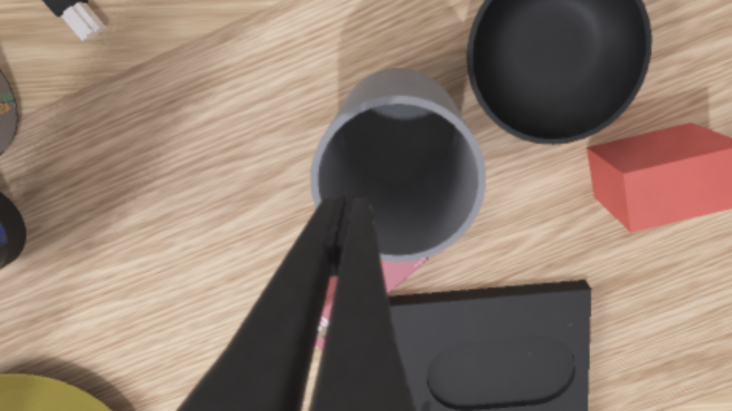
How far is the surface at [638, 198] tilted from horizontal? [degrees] 0°
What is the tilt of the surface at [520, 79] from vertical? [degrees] 88°
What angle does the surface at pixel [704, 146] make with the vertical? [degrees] 1°
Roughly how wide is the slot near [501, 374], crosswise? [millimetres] 53 millimetres
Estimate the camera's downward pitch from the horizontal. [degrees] 68°
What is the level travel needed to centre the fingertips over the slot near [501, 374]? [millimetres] 186 millimetres
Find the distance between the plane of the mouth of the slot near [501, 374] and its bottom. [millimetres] 4 millimetres
